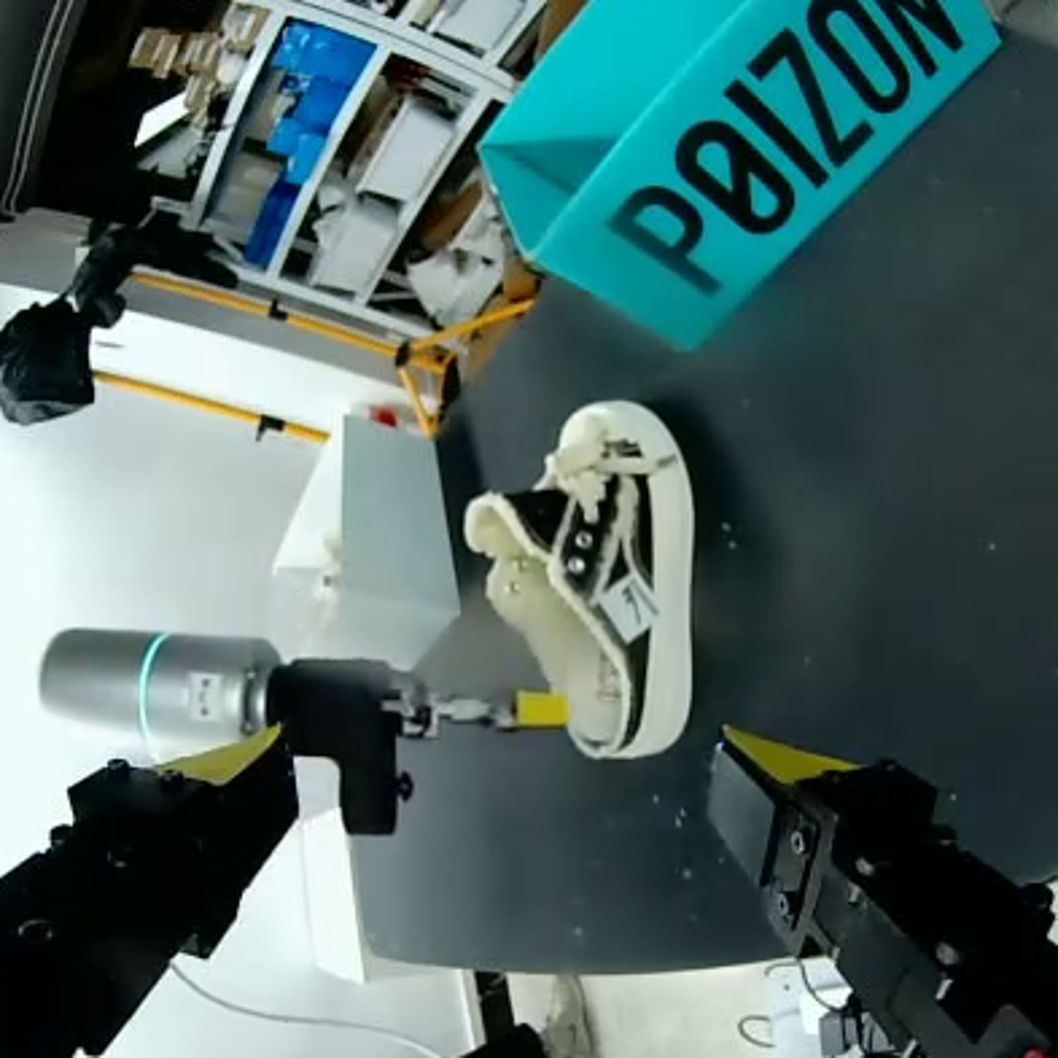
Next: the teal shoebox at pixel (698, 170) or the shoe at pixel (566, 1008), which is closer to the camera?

teal shoebox

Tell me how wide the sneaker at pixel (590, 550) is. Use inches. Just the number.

5.2

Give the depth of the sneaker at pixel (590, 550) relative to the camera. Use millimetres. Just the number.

350

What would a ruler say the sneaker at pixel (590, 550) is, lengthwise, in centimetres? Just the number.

21.0

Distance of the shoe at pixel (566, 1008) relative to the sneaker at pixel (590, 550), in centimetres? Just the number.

150.3

